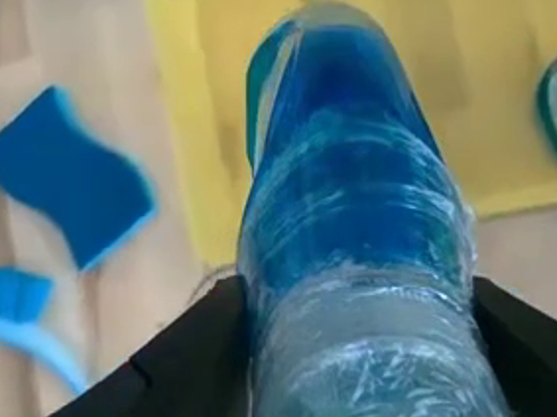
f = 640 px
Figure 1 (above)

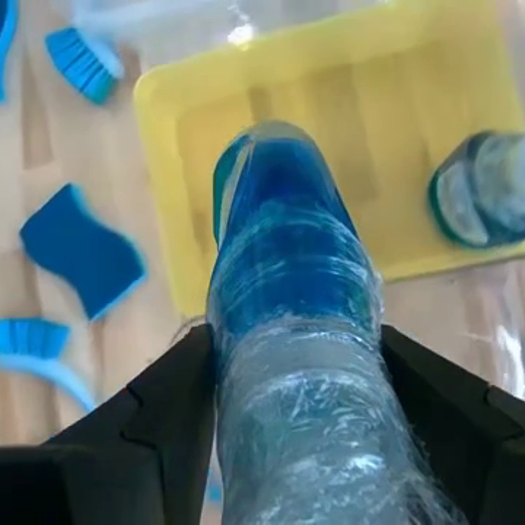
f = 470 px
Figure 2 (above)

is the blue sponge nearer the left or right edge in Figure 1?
Left.
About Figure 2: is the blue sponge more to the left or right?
Left.
